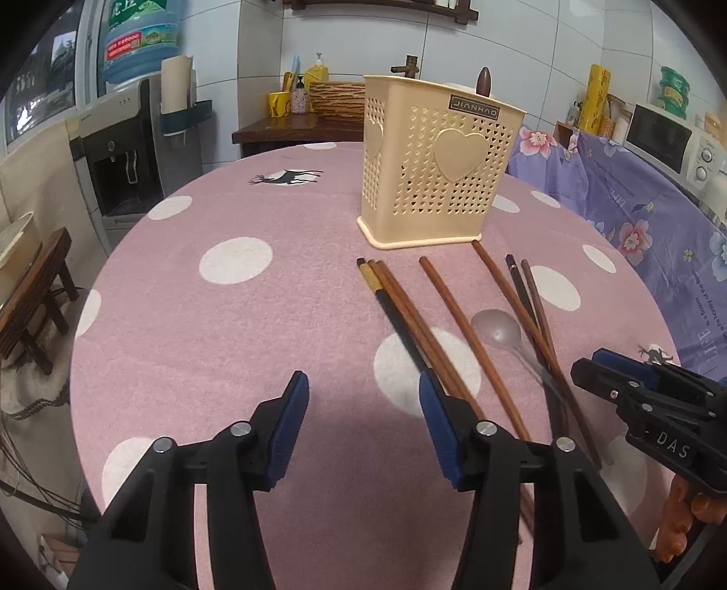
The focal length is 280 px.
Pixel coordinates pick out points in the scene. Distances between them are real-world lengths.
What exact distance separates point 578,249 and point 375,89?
0.36 meters

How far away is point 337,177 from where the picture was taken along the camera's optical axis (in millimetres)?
382

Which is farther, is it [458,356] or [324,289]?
[324,289]

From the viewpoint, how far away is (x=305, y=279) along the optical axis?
0.724 feet

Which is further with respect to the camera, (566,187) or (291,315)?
(566,187)

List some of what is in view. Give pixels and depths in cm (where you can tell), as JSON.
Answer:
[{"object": "round desk", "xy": [191, 318], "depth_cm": 18.1}, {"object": "purple flowered cover", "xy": [636, 191]}, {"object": "upright cream plastic utensil holder", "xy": [436, 168], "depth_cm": 20.9}, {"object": "water dispenser", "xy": [136, 136]}]

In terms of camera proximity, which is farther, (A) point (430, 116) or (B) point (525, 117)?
(B) point (525, 117)

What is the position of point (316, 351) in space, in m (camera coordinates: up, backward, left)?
(-0.030, -0.175, 0.030)

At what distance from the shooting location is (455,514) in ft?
0.35

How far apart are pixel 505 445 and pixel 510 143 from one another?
254 mm

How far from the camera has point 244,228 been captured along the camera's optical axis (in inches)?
10.61

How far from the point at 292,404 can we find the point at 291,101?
1143mm

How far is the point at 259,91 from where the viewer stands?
0.74 meters

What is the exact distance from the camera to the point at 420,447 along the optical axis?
0.14m

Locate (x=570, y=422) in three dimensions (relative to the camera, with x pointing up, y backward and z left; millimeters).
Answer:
(-83, -143, -144)

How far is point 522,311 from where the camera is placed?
0.681 ft

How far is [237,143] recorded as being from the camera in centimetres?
74.8
